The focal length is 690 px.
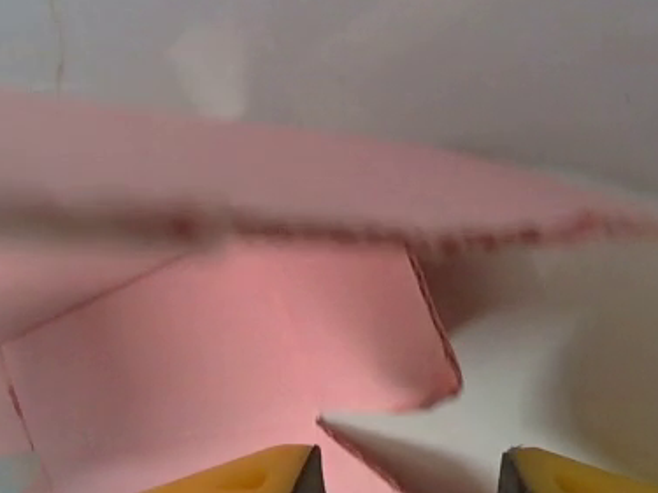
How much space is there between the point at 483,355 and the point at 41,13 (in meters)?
0.135

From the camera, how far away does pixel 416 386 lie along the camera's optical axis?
113 mm

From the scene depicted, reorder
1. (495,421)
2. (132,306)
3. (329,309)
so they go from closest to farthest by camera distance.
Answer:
(495,421) < (329,309) < (132,306)

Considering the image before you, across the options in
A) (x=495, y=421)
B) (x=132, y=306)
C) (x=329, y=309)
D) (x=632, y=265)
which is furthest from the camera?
(x=132, y=306)

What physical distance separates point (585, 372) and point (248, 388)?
0.253ft

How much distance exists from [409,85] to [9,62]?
132 mm

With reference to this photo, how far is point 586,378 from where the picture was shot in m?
0.091

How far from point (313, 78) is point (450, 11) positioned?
0.094 ft

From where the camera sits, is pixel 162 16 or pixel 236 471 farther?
pixel 162 16

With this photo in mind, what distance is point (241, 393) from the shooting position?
150 millimetres

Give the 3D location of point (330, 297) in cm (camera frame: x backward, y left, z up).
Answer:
(-12.3, -0.1, -0.9)

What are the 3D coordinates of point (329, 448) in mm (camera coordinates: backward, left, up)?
(-133, 0, -39)

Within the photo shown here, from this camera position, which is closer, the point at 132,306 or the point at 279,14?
the point at 279,14

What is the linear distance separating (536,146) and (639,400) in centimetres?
3.6

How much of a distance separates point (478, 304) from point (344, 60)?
0.043 m

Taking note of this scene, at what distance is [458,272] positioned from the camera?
0.102 metres

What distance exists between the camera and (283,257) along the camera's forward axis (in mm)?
129

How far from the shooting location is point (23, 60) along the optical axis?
0.601ft

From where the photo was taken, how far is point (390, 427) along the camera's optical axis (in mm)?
120

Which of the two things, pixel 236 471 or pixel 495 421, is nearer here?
pixel 236 471

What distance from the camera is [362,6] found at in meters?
0.104

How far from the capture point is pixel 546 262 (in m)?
0.092

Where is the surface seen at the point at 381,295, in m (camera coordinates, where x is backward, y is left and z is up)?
(-0.114, -0.009, -0.008)
